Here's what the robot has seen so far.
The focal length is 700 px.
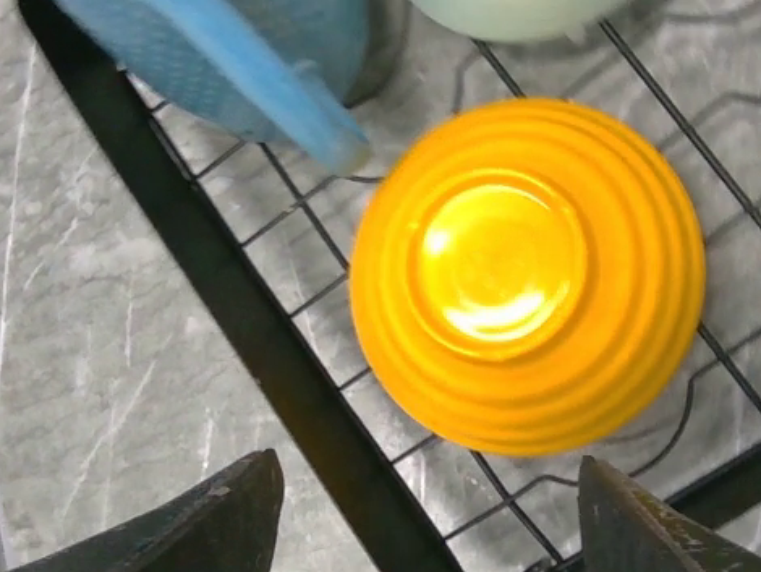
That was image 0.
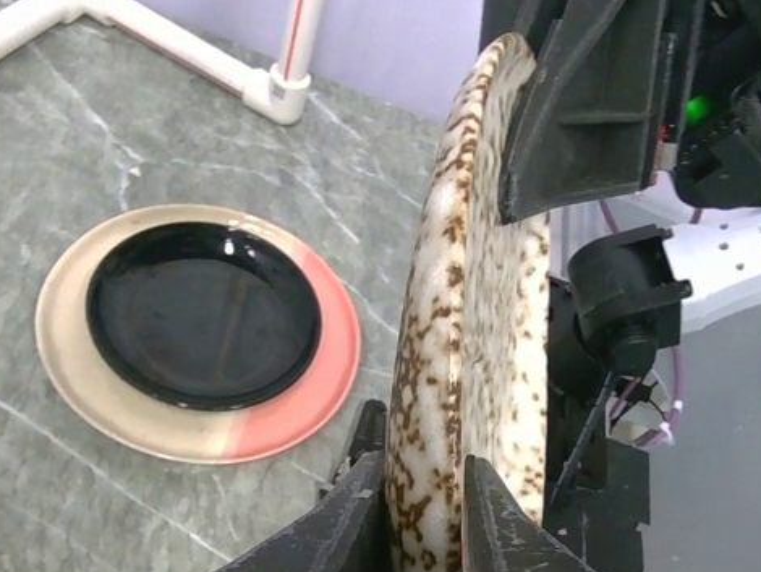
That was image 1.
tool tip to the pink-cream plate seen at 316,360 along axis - 24.8 cm
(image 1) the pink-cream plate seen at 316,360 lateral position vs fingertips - 9.7 cm to the left
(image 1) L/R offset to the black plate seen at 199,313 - 17.3 cm to the left
